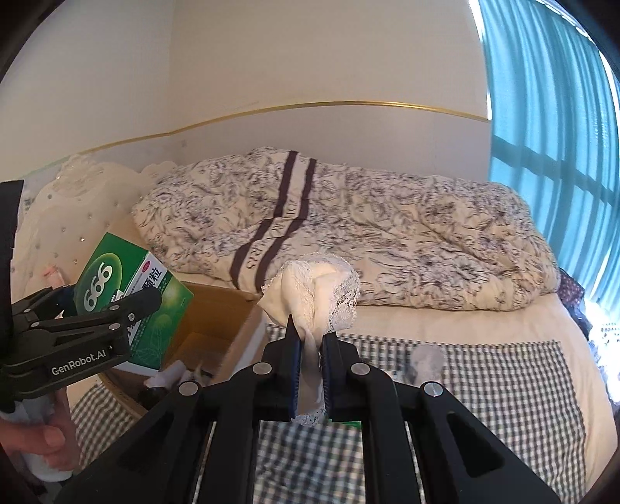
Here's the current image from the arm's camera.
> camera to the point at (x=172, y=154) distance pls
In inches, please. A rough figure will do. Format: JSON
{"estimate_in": 56}
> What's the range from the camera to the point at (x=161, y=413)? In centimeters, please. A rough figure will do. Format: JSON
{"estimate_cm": 5}
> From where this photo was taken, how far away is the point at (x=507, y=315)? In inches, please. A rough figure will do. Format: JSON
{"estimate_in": 18}
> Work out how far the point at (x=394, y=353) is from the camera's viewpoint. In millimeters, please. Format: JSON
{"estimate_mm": 446}
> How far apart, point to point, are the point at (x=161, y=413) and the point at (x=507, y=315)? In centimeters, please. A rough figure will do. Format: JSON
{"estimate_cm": 72}
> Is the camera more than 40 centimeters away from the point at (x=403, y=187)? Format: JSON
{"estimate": true}
